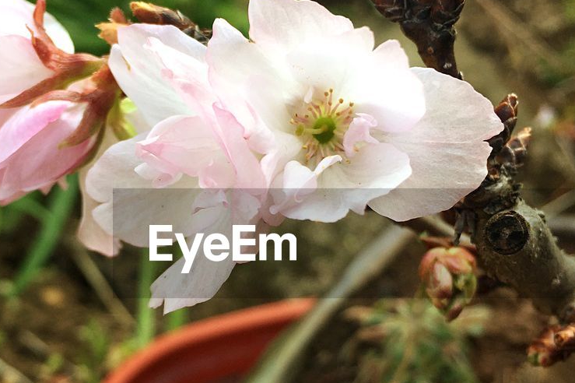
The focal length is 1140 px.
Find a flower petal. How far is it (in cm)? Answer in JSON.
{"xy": [442, 149], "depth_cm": 16.1}
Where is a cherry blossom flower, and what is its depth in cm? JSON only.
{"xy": [278, 131], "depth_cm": 16.5}
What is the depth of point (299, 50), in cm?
16.4
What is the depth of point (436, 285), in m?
0.181
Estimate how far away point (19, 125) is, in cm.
17.0
